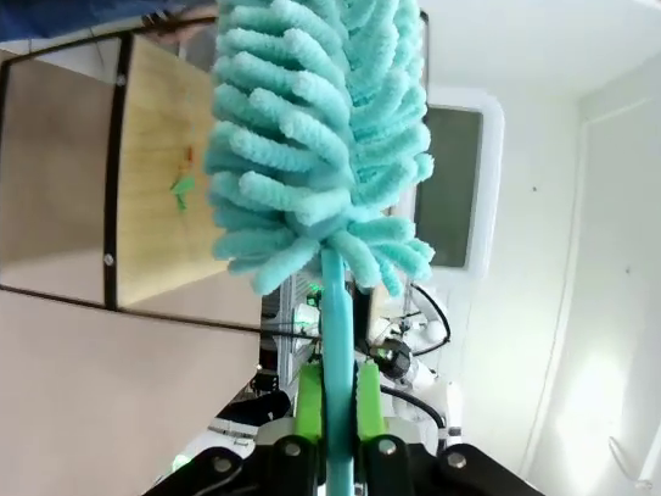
[request] Tell me how far it is between the shelf @ (161, 182) and point (324, 14). Round it.
[reply] ~10 in
[request] Which is nearer to us in this shot, point (167, 467) or the shelf @ (161, 182)?
[reply] the shelf @ (161, 182)
[request] Could you check if point (44, 263) is closer to the camera than 40 in?
[reply] yes
